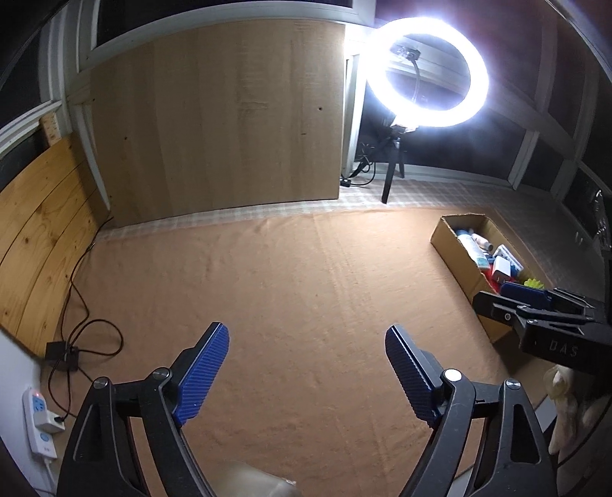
camera distance: pixel 435,332 less than pixel 194,389? Return a boolean.
False

farther from camera: pixel 271,286 than pixel 311,387? Return a boolean.
True

As seen in the photo, which lies farther from the camera: pixel 471,218 or pixel 140,265?
Pixel 471,218

Estimate the true distance between pixel 363,219 and pixel 435,332.
27.2 centimeters

If I'm looking through this camera, how far away is pixel 363,219?
48.0 centimeters

